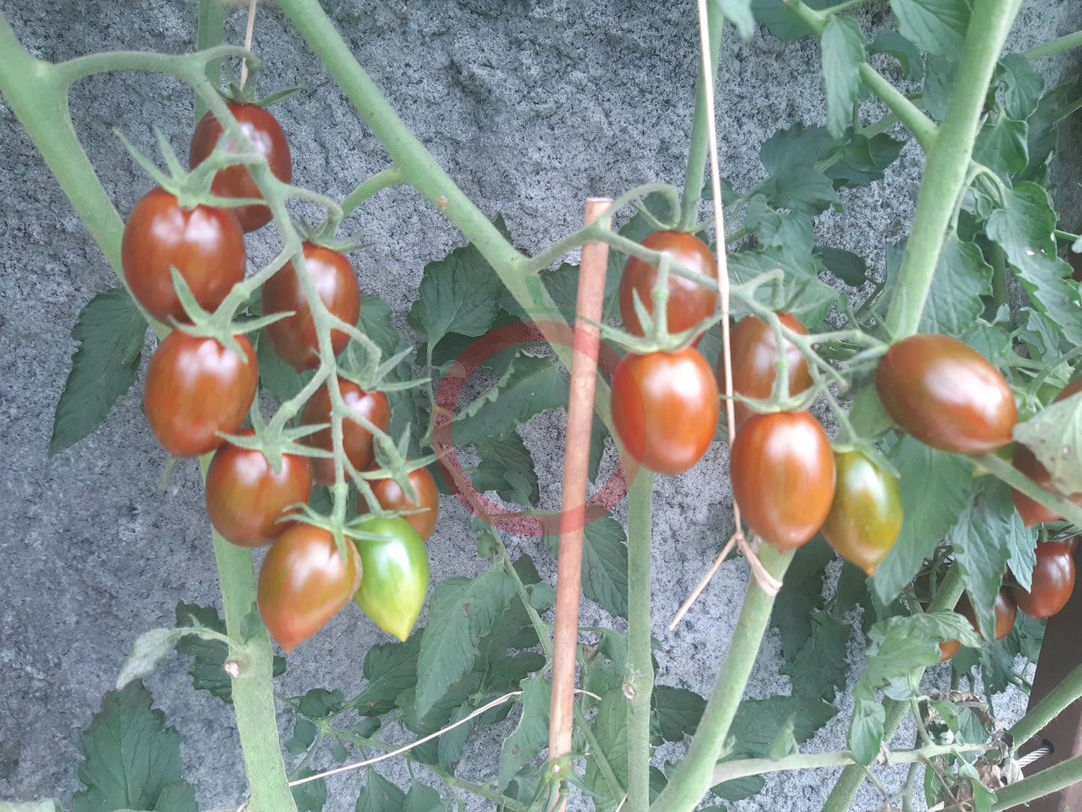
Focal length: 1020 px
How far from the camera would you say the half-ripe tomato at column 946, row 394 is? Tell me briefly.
The half-ripe tomato at column 946, row 394 sits about 30.3 centimetres away.
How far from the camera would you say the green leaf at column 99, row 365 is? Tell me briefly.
The green leaf at column 99, row 365 sits about 42.8 centimetres away.
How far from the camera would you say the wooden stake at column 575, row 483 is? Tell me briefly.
The wooden stake at column 575, row 483 sits about 38.6 centimetres away.
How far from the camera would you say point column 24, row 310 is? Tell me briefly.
Point column 24, row 310 sits about 49.9 centimetres away.
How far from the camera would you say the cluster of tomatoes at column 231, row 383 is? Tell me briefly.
The cluster of tomatoes at column 231, row 383 sits about 32.3 centimetres away.
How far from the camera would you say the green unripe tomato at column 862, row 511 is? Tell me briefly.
The green unripe tomato at column 862, row 511 sits about 31.8 centimetres away.
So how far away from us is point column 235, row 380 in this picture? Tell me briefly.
Approximately 32.4 centimetres.
